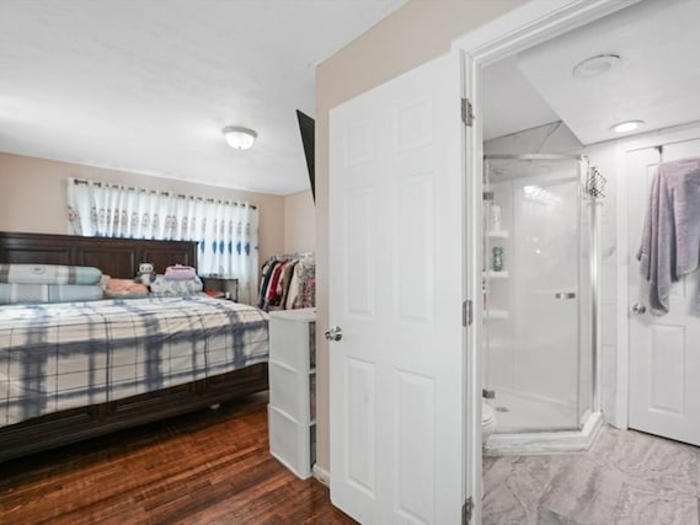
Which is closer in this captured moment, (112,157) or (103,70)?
(103,70)

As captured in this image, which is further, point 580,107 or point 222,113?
point 222,113

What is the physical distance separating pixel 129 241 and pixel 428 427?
4.37 metres

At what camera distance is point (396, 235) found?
1457 mm

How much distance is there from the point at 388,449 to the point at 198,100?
2.54m

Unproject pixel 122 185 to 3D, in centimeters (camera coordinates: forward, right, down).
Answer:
(446, -278, -95)

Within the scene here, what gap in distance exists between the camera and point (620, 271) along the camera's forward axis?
256 centimetres

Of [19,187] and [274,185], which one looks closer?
[19,187]

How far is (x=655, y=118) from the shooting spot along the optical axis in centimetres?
220

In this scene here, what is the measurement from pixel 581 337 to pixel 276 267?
3832 millimetres

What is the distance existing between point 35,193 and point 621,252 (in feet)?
18.5

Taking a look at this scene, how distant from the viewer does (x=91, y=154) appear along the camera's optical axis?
386 cm

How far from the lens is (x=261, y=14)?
1669 mm

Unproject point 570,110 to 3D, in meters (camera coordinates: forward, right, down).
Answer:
(2.10, 1.34, -0.92)

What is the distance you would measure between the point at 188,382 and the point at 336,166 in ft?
6.73

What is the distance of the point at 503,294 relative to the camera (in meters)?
3.08

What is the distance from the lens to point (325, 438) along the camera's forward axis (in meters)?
1.96

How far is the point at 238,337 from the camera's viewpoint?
2.95 metres

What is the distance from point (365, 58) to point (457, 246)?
42.6 inches

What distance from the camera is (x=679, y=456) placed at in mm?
2130

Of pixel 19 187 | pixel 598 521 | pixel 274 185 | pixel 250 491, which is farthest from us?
pixel 274 185

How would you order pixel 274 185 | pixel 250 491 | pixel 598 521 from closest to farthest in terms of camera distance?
pixel 598 521 < pixel 250 491 < pixel 274 185

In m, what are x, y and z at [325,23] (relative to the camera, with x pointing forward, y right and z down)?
(1.70, -0.11, -1.14)
